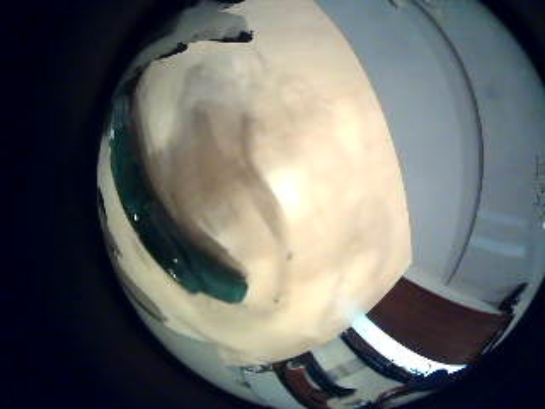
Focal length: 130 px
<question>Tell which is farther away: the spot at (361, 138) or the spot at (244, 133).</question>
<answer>The spot at (361, 138).</answer>
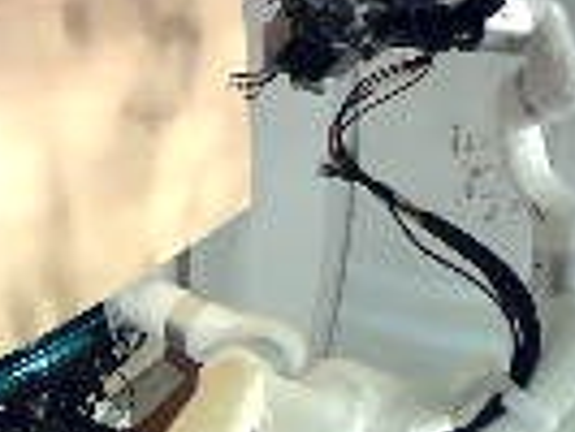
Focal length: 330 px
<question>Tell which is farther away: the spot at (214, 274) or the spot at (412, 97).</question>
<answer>The spot at (214, 274).</answer>
